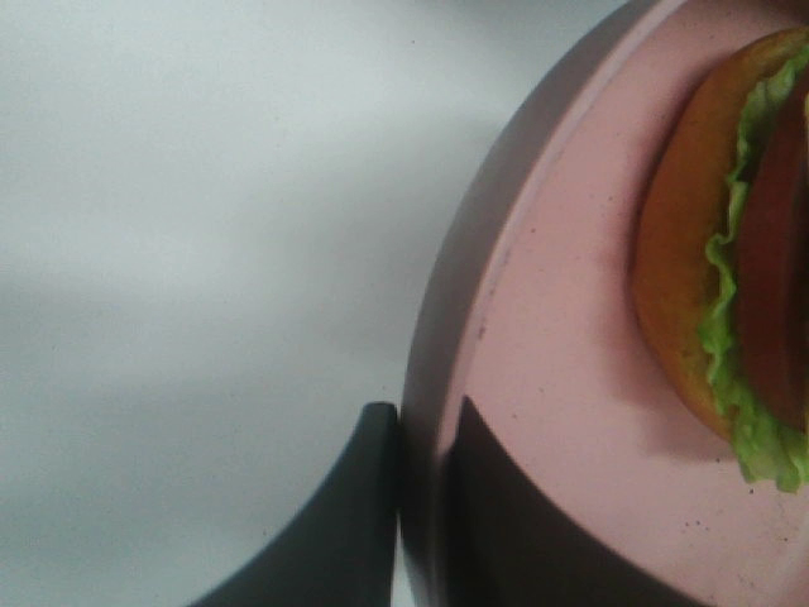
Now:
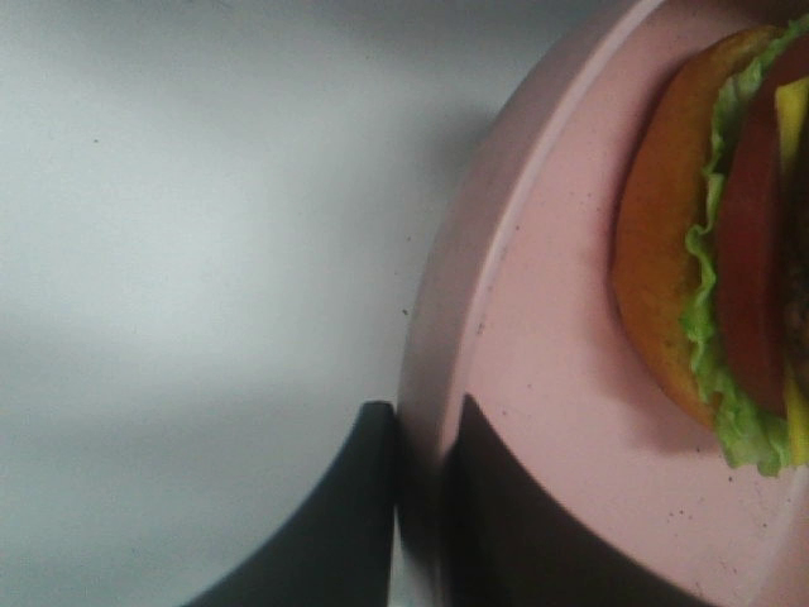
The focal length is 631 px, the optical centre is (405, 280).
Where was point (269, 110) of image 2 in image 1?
[528, 36]
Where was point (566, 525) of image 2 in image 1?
on the gripper
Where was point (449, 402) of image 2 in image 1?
moved
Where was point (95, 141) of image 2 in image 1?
[433, 65]
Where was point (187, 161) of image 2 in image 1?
[481, 77]
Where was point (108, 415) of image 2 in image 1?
[434, 258]
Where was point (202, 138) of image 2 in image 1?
[489, 59]
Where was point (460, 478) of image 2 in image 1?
on the gripper
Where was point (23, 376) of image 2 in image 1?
[394, 229]
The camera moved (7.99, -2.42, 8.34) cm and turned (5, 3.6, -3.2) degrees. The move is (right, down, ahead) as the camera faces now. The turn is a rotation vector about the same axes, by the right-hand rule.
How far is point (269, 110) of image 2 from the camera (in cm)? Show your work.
Same point in image 1: (528, 36)
Lens distortion: small
Without the rotation = (528, 36) rotated by (-5, -3.6, 3.2) degrees = (496, 105)
Shift in x = 496 - 269 = 227 px
Pixels from centre = 496 - 405 = 91 px
Depth = (focal length × move right - pixels from centre × move ahead) / shift = (631 × 7.99 - 91 × 8.34) / 227 = (5041.69 - 758.94) / 227 = 4282.75 / 227 = 18.9 cm
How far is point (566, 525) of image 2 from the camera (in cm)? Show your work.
Same point in image 1: it moves with the camera, so can't triangulate
Depth ≈ 8.0 cm
